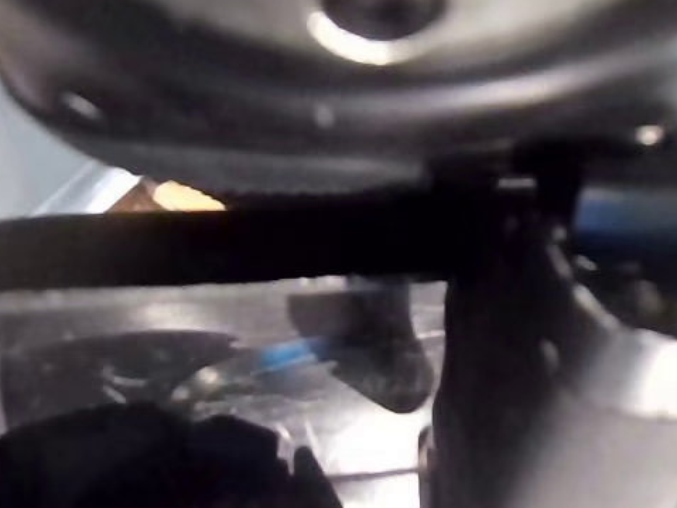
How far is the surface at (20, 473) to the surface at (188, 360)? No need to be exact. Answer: About 3 cm.
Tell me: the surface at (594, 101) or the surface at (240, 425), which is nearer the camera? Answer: The surface at (594, 101).
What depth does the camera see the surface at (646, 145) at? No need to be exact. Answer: About 5 cm.
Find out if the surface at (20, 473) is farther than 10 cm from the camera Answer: No.
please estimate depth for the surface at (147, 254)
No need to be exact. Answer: About 8 cm.
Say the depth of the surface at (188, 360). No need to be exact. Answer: About 8 cm.
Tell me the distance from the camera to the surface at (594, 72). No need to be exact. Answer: About 4 cm.
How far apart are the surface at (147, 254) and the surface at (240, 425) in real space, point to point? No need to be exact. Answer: About 4 cm.
